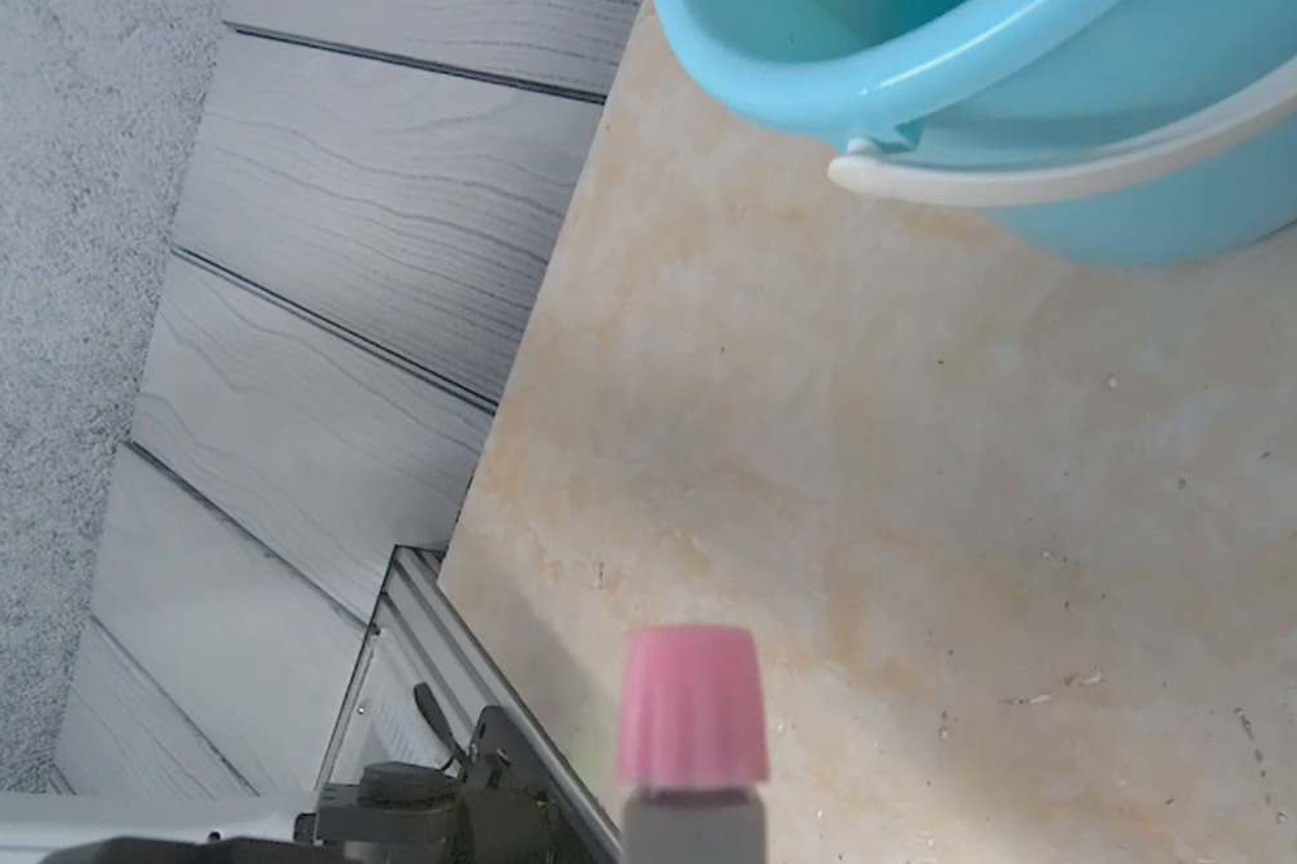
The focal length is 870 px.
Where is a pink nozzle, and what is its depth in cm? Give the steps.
Location: (694, 716)
Opposite edges: (621, 708), (762, 708)
Size in the image = 762 - 621 = 141 px
Actual size ≈ 1.4 cm
Depth = focal length * actual size / size in the image = 870 * 1.4 / 141 = 8.6 cm
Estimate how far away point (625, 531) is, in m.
0.530
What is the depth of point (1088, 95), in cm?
19.5
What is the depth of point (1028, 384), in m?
0.352
